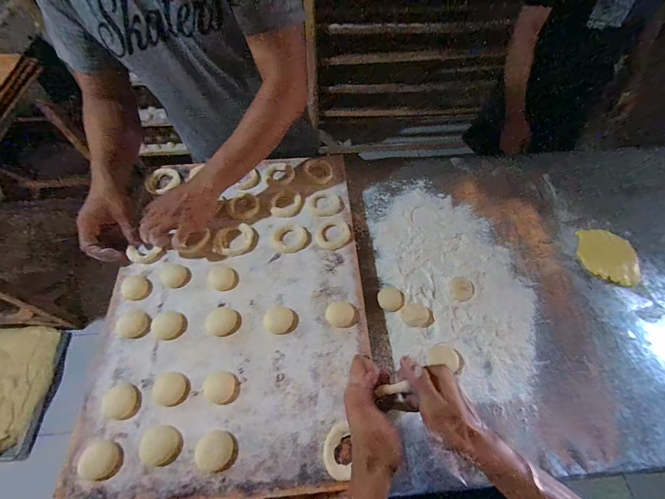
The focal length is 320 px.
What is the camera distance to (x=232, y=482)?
40.9 cm

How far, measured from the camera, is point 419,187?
28.22 inches

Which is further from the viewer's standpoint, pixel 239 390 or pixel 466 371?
pixel 466 371

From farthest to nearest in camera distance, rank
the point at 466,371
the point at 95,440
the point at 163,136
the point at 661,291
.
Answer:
the point at 163,136
the point at 661,291
the point at 466,371
the point at 95,440

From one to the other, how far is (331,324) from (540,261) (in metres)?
0.428

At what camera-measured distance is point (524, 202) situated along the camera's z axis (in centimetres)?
70.0

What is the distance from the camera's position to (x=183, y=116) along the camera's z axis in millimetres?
653

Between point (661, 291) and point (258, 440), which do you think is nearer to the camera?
point (258, 440)

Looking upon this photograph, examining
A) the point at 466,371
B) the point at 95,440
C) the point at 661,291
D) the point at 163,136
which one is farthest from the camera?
the point at 163,136

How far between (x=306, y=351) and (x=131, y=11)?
0.635 meters

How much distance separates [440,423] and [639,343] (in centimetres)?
46.1

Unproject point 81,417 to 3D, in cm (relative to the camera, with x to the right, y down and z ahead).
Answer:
(-35.0, 23.4, 44.1)

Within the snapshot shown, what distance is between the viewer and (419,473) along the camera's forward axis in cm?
44.4

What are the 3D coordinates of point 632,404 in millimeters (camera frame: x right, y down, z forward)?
(465, 240, 489)

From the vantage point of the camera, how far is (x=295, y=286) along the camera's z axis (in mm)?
549

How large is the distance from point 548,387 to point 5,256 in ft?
5.979

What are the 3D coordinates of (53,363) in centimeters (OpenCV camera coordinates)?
(-119.7, 49.0, 135.2)

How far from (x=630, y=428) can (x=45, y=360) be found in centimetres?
189.2

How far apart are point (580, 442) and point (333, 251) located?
47.3 cm

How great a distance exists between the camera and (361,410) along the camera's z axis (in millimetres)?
331

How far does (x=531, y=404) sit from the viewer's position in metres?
0.491

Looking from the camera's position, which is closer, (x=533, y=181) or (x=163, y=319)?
(x=163, y=319)

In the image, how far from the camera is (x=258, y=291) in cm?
54.0
